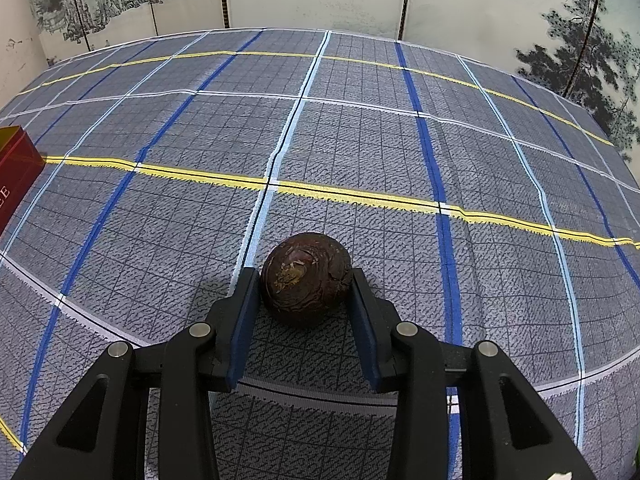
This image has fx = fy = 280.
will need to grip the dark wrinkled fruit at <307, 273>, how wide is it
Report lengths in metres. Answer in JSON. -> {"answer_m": 0.039}
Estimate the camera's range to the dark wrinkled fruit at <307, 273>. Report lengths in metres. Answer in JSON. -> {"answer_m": 0.102}
